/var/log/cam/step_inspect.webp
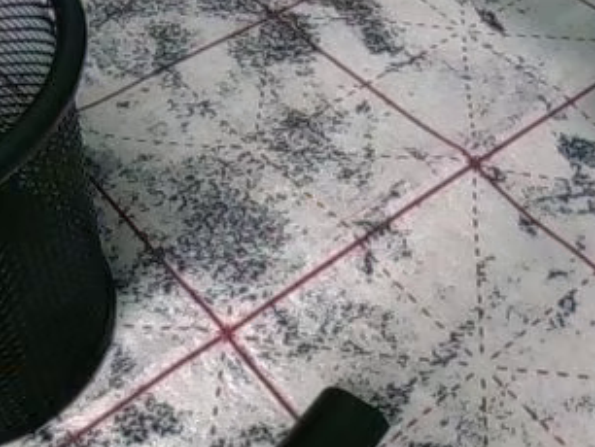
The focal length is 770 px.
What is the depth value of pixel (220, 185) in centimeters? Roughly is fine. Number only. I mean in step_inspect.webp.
24
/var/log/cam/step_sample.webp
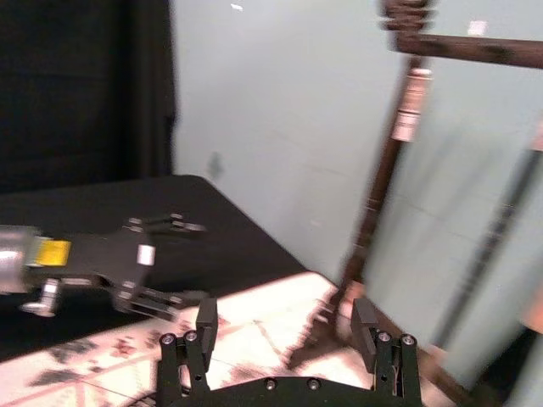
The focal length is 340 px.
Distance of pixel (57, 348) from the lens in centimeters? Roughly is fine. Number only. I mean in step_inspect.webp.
18
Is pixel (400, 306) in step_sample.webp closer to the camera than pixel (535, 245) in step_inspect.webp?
No
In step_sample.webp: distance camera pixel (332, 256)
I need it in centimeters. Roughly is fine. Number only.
54
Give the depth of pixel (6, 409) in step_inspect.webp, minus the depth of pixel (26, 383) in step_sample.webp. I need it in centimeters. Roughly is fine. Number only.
-14
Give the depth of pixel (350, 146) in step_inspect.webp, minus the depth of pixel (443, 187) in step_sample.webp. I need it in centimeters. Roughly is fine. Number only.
-11
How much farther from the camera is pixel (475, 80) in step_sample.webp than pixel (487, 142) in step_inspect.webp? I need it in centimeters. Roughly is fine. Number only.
6
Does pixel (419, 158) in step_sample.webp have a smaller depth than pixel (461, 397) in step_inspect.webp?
No
